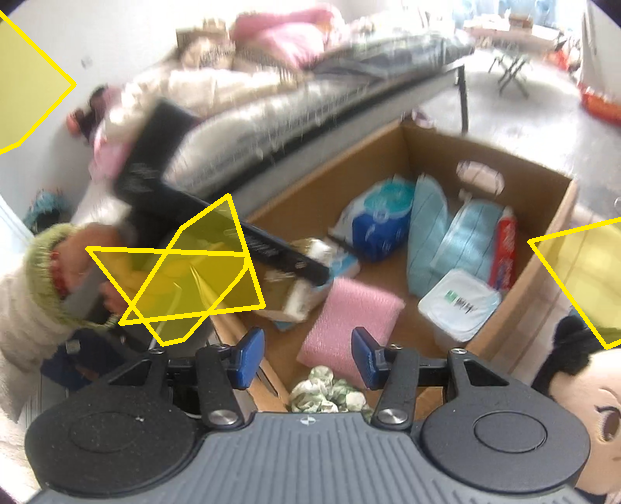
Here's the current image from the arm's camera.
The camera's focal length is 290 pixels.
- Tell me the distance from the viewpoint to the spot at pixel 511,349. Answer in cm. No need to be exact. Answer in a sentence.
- The spot at pixel 511,349 appears at a camera distance of 23 cm.
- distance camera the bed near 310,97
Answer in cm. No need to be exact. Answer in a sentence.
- The camera is separated from the bed near 310,97 by 64 cm.
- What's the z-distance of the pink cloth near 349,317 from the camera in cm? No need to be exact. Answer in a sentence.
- The camera sees the pink cloth near 349,317 at a depth of 30 cm.
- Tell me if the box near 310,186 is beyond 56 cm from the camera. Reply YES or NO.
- NO
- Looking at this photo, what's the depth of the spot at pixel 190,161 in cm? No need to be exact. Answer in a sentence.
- The depth at the spot at pixel 190,161 is 58 cm.
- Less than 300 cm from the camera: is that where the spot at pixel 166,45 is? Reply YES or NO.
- YES
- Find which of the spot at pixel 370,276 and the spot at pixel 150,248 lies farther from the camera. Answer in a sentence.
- Of the spot at pixel 370,276 and the spot at pixel 150,248, the one farther from the camera is the spot at pixel 370,276.
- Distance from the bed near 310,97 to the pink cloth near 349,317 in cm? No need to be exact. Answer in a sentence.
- The vector from the pink cloth near 349,317 to the bed near 310,97 has a length of 58 cm.
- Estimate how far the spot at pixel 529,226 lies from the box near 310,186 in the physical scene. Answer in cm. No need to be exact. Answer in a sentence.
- The straight-line distance between the box near 310,186 and the spot at pixel 529,226 is 29 cm.
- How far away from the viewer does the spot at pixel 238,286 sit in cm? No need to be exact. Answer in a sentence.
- As far as I can tell, the spot at pixel 238,286 is 35 cm from the camera.
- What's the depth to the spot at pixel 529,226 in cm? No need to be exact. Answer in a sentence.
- Looking through the camera, the spot at pixel 529,226 is about 29 cm away.
